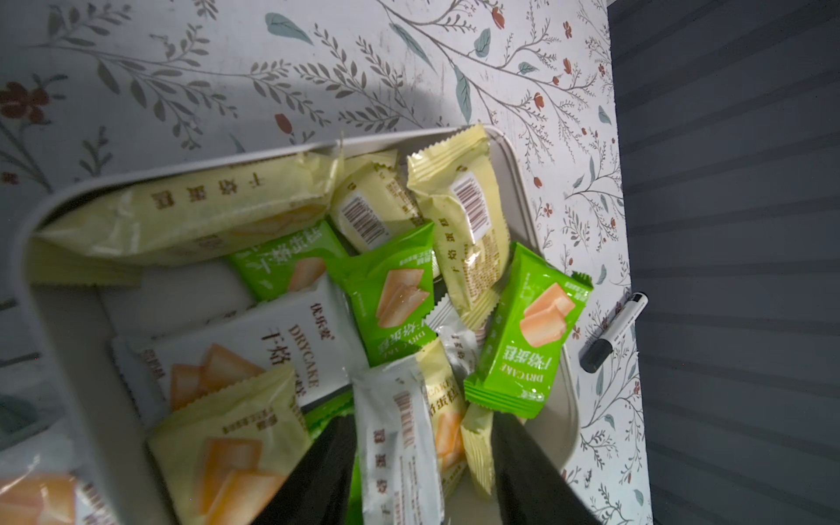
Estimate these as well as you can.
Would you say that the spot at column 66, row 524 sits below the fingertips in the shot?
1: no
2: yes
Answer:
2: yes
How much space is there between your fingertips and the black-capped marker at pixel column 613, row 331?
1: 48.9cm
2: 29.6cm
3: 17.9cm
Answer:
2: 29.6cm
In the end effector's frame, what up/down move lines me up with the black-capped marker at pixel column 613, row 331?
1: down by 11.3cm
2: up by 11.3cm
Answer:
1: down by 11.3cm
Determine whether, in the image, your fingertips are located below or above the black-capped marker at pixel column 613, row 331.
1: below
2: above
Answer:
1: below
